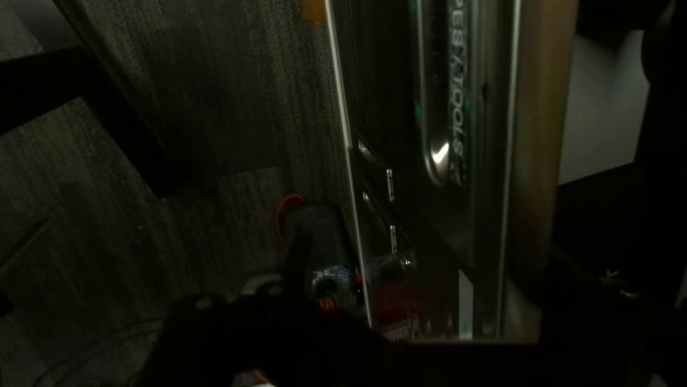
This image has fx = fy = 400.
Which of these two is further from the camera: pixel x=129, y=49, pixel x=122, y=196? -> The farther one is pixel x=122, y=196.
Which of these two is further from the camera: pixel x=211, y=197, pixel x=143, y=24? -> The farther one is pixel x=211, y=197.
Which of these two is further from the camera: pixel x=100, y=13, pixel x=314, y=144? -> The farther one is pixel x=314, y=144.
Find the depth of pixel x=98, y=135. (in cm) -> 85.8 centimetres or so.
